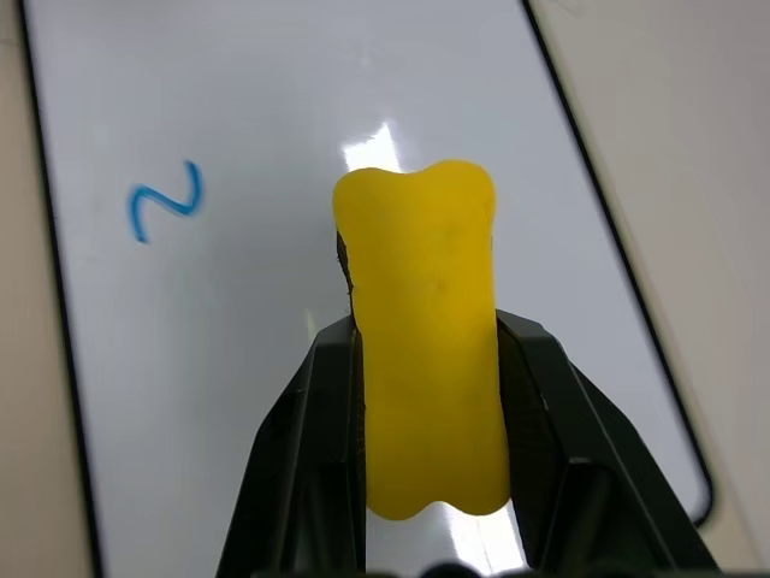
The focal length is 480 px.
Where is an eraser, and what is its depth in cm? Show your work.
Position in the image: (425, 349)
Edges: (413, 172), (432, 502)
Apparent span = √((432 − 413)² + (502 − 172)²) = 331 px
Real span ≈ 6.1 cm
Depth = focal length × real span ÷ apparent span = 480 × 6.1 ÷ 331 = 8.8 cm
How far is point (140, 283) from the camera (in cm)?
17.8
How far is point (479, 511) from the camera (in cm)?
8.0
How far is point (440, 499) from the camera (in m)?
0.081
